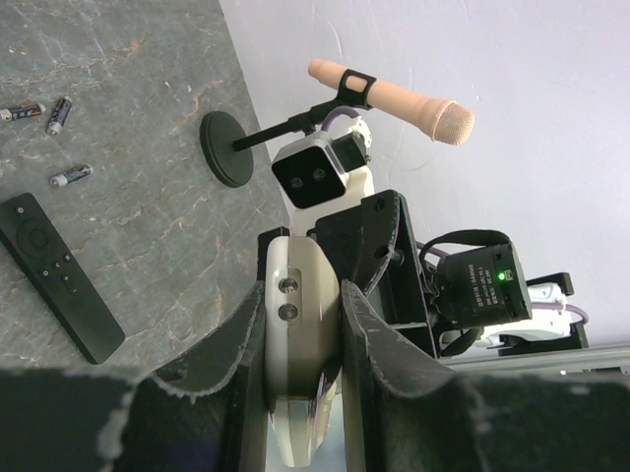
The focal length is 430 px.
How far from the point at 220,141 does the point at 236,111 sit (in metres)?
0.118

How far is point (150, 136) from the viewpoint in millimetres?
493

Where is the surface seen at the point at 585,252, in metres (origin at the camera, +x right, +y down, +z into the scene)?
(0.470, 0.028, 0.734)

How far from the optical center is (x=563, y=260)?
747 mm

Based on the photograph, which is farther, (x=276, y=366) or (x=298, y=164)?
(x=298, y=164)

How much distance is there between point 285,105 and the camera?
2.656 ft

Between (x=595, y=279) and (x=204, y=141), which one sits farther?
(x=595, y=279)

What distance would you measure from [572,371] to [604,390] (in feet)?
2.886

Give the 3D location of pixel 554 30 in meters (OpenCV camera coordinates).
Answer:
(0.373, -0.320, 0.655)

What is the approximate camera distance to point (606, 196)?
0.700 meters

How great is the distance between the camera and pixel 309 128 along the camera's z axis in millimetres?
572

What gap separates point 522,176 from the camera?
728 millimetres

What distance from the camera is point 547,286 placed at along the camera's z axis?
0.490 meters

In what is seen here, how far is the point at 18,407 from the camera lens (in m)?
0.032

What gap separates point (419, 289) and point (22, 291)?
0.970 ft

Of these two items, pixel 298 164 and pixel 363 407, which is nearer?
pixel 363 407

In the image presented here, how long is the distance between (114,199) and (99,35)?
18.4 cm

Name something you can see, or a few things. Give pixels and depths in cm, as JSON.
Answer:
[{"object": "black remote", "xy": [53, 277], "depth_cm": 33.4}]
